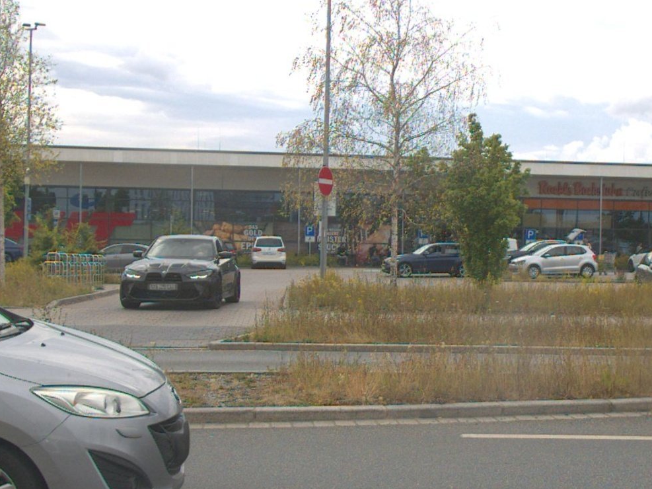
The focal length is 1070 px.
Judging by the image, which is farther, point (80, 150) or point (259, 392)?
point (80, 150)

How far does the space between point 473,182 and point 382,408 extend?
2065cm

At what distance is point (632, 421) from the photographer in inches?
352

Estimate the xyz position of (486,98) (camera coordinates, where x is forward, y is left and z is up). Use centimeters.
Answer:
(2414, -365, 318)

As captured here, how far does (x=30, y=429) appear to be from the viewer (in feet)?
17.1

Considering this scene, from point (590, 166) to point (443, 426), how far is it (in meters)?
60.2

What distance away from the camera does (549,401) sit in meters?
9.24

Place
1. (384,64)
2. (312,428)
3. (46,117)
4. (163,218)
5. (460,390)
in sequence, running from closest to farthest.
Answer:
1. (312,428)
2. (460,390)
3. (384,64)
4. (46,117)
5. (163,218)

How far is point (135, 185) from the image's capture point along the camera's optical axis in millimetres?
68015

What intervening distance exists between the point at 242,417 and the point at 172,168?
60243mm

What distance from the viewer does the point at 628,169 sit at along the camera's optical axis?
220 ft

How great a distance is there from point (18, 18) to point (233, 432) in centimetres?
1804

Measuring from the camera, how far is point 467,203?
28447 mm

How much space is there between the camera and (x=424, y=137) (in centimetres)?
2426

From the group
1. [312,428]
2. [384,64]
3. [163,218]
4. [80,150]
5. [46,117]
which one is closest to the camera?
[312,428]

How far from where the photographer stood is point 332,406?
29.4 ft

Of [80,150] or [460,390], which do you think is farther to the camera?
[80,150]

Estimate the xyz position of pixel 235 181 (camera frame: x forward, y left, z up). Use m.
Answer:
(68.69, 5.76, 3.84)

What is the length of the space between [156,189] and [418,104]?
4672 cm

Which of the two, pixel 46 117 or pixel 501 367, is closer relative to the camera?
pixel 501 367

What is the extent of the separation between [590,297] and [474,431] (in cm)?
1388

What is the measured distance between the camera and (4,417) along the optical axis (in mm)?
5209

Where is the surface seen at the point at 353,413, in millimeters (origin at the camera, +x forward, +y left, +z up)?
(8893, -231, -1347)
